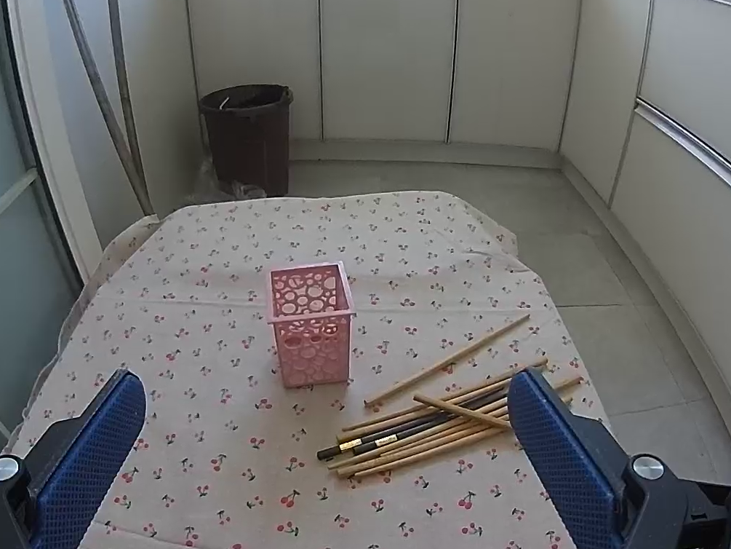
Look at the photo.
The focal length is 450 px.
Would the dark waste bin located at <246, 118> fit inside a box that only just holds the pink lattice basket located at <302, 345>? no
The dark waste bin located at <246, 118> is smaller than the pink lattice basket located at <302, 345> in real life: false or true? false
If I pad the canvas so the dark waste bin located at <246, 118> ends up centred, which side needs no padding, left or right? right
